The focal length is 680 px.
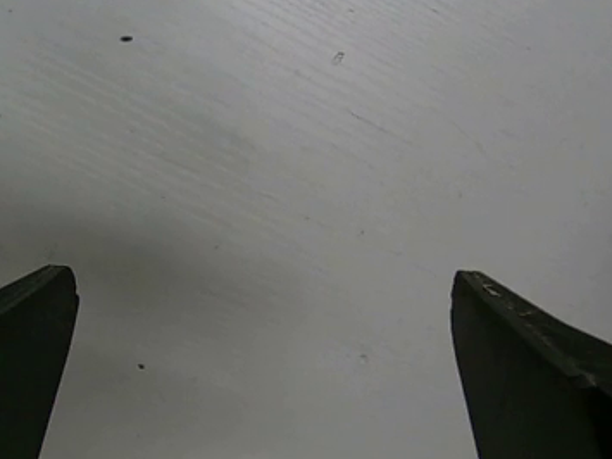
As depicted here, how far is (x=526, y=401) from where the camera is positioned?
10.5cm

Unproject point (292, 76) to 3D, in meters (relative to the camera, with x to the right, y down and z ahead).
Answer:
(-0.005, -0.055, 0.244)

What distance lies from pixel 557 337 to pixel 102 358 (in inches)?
7.68

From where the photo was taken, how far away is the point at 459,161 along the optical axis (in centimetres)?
27.1

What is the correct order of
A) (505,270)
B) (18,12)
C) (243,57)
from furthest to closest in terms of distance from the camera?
(505,270) > (243,57) > (18,12)

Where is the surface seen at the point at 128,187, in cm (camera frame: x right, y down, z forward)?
(-6.4, -1.5, 24.0)

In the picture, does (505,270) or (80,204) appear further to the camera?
(505,270)

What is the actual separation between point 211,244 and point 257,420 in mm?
80

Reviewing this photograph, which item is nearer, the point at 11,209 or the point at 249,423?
the point at 11,209

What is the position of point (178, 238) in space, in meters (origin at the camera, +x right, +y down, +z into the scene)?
(-0.047, 0.003, 0.250)

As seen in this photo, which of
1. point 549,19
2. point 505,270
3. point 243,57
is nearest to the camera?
point 243,57

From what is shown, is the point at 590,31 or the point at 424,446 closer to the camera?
the point at 590,31

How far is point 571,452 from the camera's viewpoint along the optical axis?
0.09m

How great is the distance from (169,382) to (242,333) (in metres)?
0.03

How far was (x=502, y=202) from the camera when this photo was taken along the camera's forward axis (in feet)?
0.93

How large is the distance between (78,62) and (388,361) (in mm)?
172

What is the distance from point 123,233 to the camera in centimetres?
24.5

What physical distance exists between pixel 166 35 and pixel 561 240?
18.6cm

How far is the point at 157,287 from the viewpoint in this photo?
0.25 metres

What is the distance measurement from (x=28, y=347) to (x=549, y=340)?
3.58 inches

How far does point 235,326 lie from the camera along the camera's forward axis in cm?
26.7

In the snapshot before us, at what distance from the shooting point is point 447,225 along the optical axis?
0.28 metres

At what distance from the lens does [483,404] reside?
0.416ft
